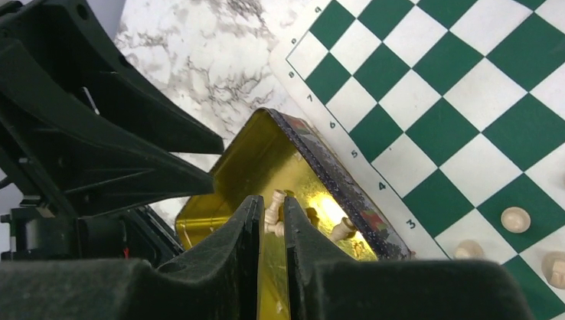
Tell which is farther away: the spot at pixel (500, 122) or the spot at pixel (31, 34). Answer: spot at pixel (500, 122)
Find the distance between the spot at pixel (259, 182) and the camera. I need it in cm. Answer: 34.9
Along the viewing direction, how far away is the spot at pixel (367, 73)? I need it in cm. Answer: 28.6
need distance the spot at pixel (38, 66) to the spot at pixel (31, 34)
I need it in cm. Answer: 2.7
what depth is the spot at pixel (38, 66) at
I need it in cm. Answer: 14.5
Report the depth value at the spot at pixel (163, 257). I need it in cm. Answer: 45.3
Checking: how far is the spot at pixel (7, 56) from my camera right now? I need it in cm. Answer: 13.3
